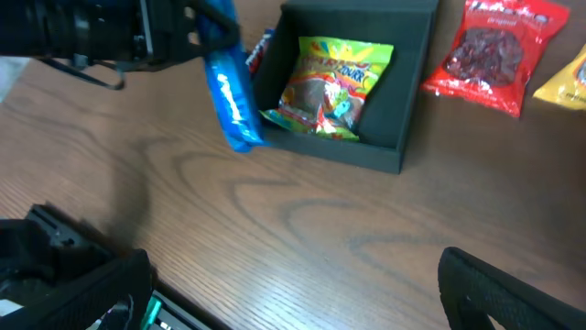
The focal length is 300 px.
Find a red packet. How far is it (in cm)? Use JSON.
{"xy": [507, 30], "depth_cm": 35.4}
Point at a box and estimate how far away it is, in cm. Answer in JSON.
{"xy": [394, 22], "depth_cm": 37.1}
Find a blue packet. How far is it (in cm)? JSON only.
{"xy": [226, 70], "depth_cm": 29.3}
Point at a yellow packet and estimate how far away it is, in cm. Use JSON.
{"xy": [562, 91], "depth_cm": 32.4}
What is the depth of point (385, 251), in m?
0.345
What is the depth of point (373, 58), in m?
0.410
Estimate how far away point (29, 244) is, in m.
0.346
